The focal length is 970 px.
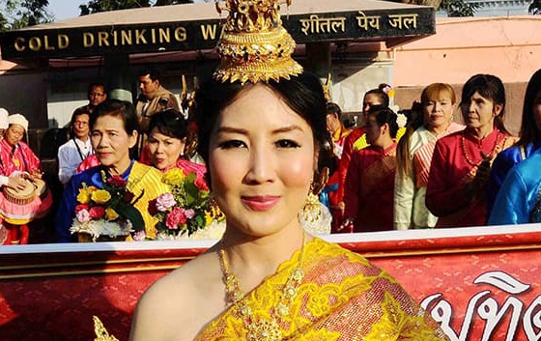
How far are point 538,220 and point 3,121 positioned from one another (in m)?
5.81

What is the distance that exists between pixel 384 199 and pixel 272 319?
5.29 m

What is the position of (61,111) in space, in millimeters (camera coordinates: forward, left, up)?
(15666, 3389, 956)

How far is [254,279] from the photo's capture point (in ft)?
7.16

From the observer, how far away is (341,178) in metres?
7.49

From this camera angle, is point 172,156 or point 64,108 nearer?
point 172,156

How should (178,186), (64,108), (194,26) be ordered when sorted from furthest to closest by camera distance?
(64,108)
(194,26)
(178,186)

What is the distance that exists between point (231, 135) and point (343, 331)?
0.48 metres

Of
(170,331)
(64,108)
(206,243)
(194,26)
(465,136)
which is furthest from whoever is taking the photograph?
(64,108)

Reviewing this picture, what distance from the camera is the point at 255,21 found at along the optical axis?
2152 millimetres

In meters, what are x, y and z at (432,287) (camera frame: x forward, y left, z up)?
(3.40, -0.57, -0.41)

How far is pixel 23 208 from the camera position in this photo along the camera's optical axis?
801 cm

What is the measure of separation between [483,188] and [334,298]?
3.62 metres

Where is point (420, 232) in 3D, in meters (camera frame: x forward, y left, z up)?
(3.41, -0.52, -0.22)

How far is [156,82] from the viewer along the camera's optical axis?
1051 centimetres

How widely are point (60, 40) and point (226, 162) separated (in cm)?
1166

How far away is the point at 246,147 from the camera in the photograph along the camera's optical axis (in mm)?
2071

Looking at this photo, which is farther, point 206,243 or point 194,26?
point 194,26

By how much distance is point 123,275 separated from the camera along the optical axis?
3384 mm

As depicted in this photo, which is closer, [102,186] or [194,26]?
[102,186]

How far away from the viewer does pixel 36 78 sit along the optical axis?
16.4 metres

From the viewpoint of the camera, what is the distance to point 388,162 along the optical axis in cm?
731

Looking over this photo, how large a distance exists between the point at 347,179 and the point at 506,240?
4.02 metres
